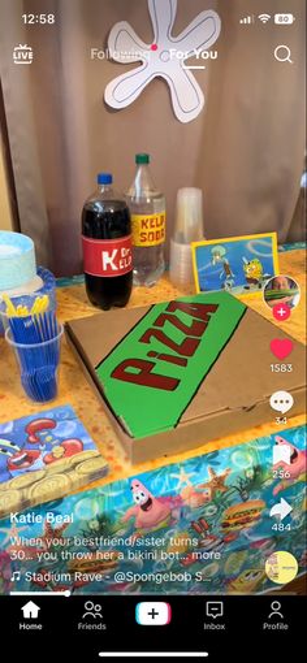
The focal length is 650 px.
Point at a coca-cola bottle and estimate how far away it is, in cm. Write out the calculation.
Pixel: (107, 246)
Edge pixels: (103, 173), (109, 307)
Size in pixels = √((109 − 103)² + (307 − 173)²) = 134 px
Physical size ≈ 29.3 cm
Distance from the camera = focal length × physical size ÷ size in pixels = 650 × 29.3 ÷ 134 = 142.1 cm
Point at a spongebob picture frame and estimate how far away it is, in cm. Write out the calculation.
Pixel: (236, 263)
Edge pixels: (194, 269), (277, 256)
Size in pixels = √((277 − 194)² + (269 − 256)²) = 84 px
Physical size ≈ 18.8 cm
Distance from the camera = focal length × physical size ÷ size in pixels = 650 × 18.8 ÷ 84 = 145.5 cm
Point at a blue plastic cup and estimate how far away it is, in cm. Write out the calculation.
Pixel: (38, 367)
Edge pixels: (34, 343), (44, 402)
Size in pixels = √((44 − 34)² + (402 − 343)²) = 60 px
Physical size ≈ 10.7 cm
Distance from the camera = focal length × physical size ÷ size in pixels = 650 × 10.7 ÷ 60 = 115.9 cm
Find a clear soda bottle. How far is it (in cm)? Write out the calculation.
Pixel: (146, 225)
Edge pixels: (143, 154), (148, 286)
Size in pixels = √((148 − 143)² + (286 − 154)²) = 132 px
Physical size ≈ 31.6 cm
Distance from the camera = focal length × physical size ÷ size in pixels = 650 × 31.6 ÷ 132 = 155.6 cm
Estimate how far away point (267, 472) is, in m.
1.116
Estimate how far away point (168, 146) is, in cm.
150.2
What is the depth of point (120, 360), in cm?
119.9
